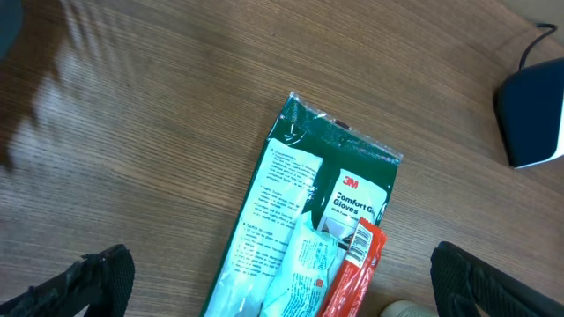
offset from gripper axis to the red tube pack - Right 0.05 m; down 0.11 m
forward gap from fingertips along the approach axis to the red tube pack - 0.08 m
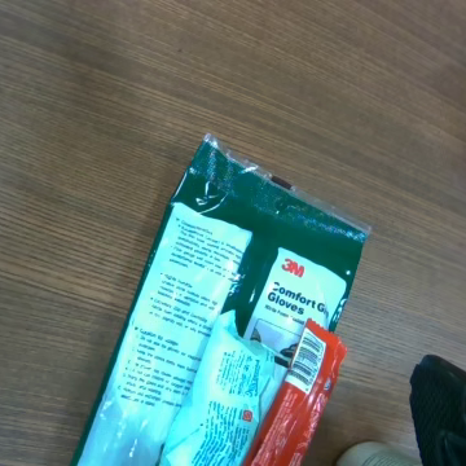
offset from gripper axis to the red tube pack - Right 0.05 m; down 0.11 m
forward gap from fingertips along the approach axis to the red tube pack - 0.08 m
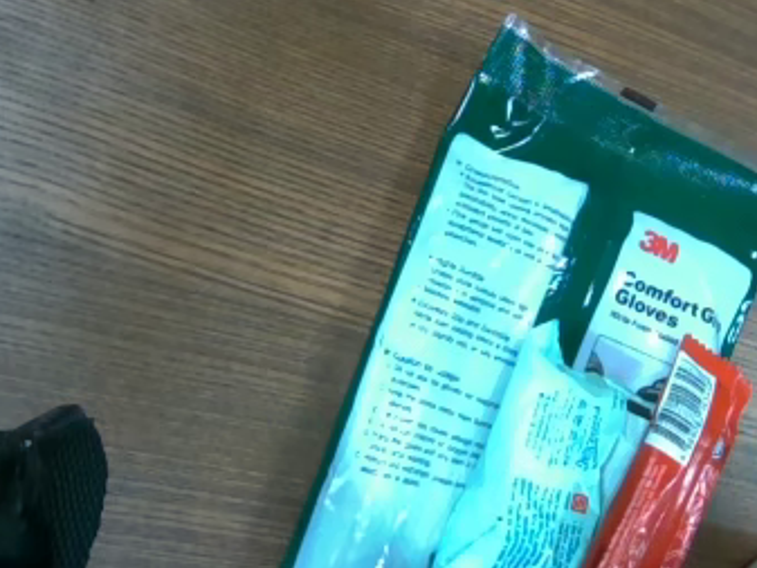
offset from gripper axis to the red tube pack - Right 0.05 m; down 0.11 m
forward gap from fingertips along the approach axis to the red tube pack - 0.08 m
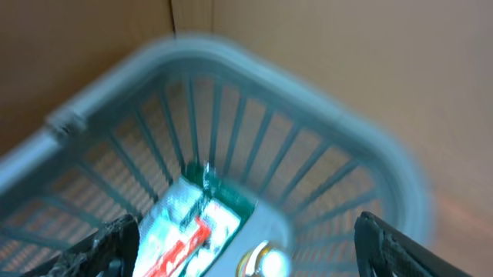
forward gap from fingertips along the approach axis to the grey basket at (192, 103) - 0.22 m
